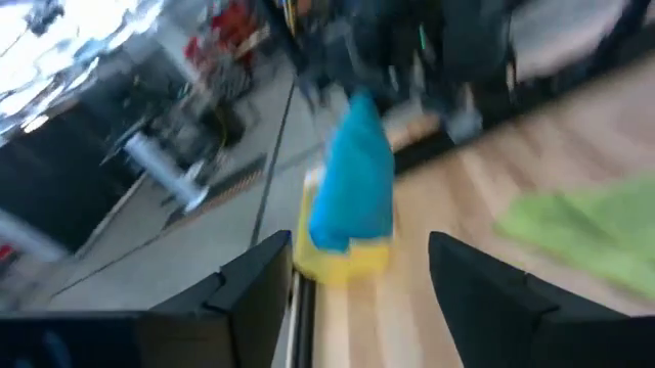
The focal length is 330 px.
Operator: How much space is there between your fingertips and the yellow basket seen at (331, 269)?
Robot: About 14.7 inches
